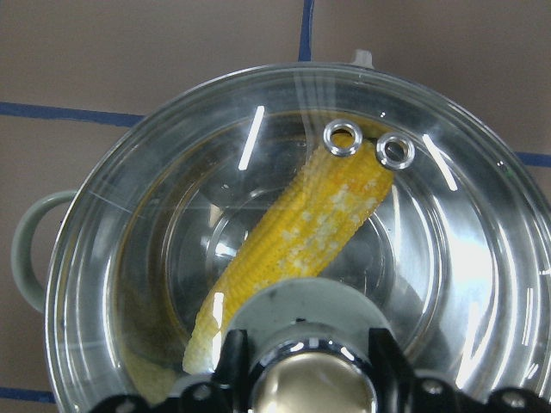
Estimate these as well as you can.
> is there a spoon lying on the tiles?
no, there isn't
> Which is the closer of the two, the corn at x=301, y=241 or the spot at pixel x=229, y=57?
The corn at x=301, y=241 sits closer.
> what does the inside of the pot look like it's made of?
shiny metal, maybe stainless steel
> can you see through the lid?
yes, it's clear
